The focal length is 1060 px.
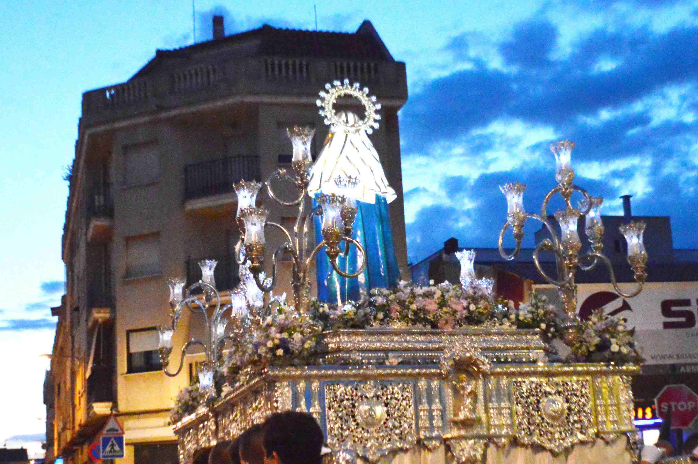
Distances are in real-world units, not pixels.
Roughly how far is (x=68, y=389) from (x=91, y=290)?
51.4 ft

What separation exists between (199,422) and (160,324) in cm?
1752

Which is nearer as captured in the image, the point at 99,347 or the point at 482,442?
the point at 482,442

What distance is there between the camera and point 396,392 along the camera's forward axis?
6924mm

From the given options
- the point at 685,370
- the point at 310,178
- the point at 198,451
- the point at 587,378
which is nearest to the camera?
the point at 198,451

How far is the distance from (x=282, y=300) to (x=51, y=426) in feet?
216

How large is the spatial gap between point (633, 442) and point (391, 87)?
21.2 metres

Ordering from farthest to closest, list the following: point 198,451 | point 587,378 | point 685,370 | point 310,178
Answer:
point 685,370 > point 310,178 > point 587,378 > point 198,451

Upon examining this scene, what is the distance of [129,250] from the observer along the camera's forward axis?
28.6 metres

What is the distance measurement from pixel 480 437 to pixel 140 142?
23.0 metres

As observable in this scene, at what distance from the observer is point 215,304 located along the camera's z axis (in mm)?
9982

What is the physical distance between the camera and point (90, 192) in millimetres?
30781

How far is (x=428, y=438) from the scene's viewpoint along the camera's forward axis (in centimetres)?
684

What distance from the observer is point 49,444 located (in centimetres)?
6762

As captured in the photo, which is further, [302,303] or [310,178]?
[310,178]

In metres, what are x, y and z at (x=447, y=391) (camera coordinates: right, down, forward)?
(0.66, 1.07, 7.03)

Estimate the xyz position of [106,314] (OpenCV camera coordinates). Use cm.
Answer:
(-641, 221, 2819)

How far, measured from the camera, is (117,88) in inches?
1145

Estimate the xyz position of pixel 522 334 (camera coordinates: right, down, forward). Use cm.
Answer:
(123, 73, 745)

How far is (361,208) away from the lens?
9181 millimetres

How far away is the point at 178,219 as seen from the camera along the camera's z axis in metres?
27.8

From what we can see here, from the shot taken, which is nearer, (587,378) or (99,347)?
(587,378)

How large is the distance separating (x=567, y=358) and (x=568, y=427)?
0.54 meters
